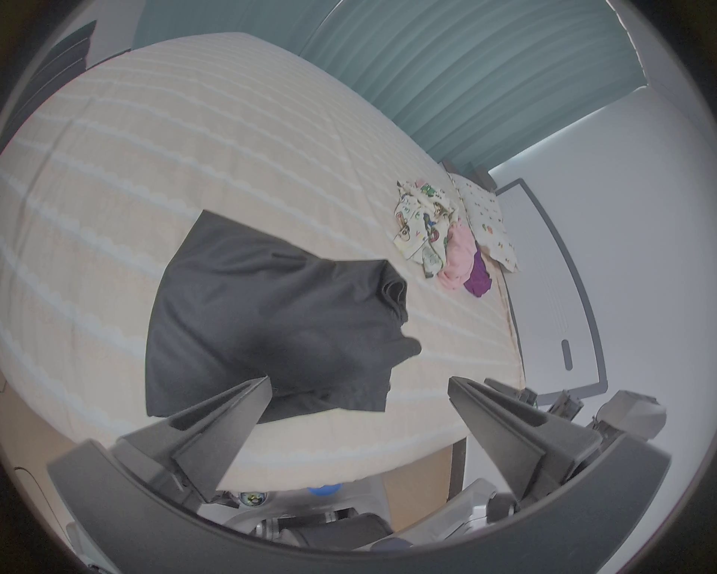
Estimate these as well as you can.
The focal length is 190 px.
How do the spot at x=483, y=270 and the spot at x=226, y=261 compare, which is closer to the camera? the spot at x=226, y=261
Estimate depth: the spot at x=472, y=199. 100.8 centimeters
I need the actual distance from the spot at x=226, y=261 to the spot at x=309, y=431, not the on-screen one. 20.2 centimeters
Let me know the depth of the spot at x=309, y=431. 17.8 centimeters
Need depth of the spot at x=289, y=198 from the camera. 27.0 centimeters
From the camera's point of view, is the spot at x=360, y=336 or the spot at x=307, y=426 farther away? the spot at x=360, y=336
